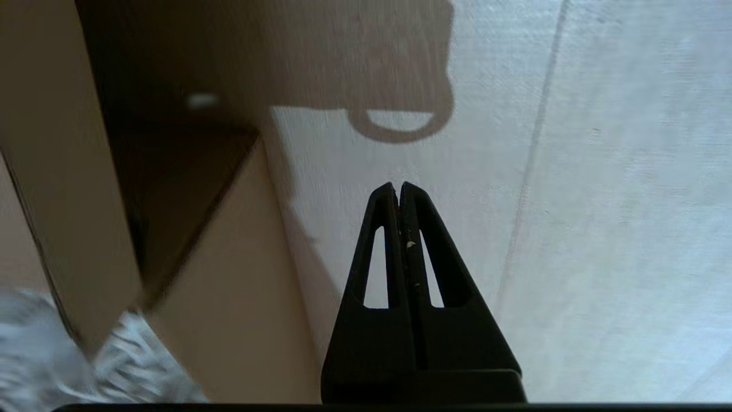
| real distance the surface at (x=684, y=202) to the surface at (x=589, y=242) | 5.6 cm |
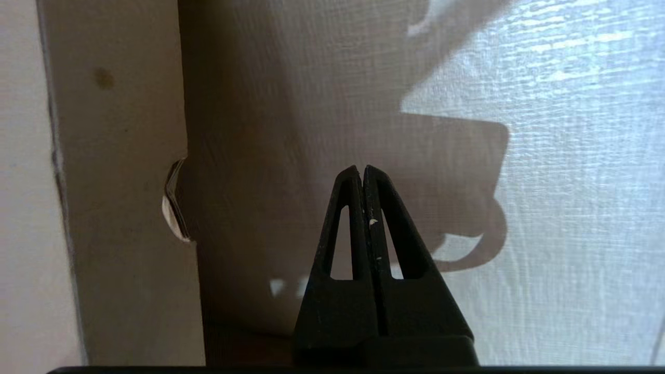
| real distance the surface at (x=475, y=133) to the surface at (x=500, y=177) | 2.7 cm |
